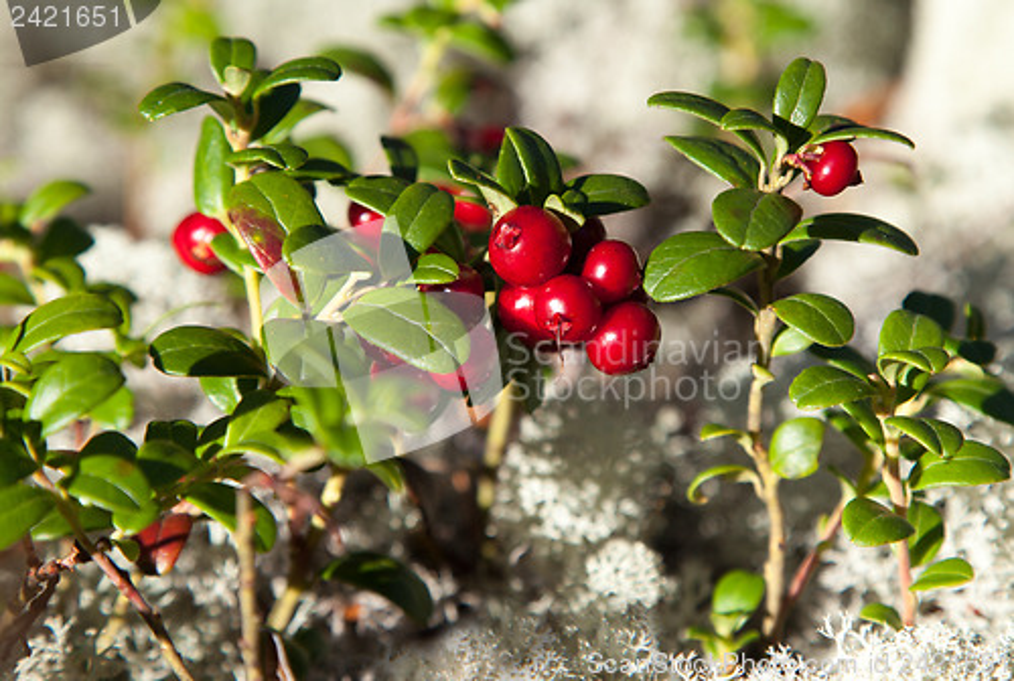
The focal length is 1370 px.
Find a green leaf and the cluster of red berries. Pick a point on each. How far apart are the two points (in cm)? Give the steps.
Green leaf: pixel (854, 232), depth ≈ 13.4 cm
Cluster of red berries: pixel (572, 288), depth ≈ 12.9 cm
Gap across the image ≈ 2.8 cm
Depth gap = 13.4 − 12.9 = 0.5 cm
Total distance = √(gap across the image² + depth gap²) = √(2.8² + 0.5²) = 2.8 cm
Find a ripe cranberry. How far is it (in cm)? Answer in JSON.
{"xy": [528, 246], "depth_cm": 12.6}
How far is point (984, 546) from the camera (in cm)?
16.0
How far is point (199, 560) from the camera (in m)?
0.167
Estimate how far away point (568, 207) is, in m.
0.135
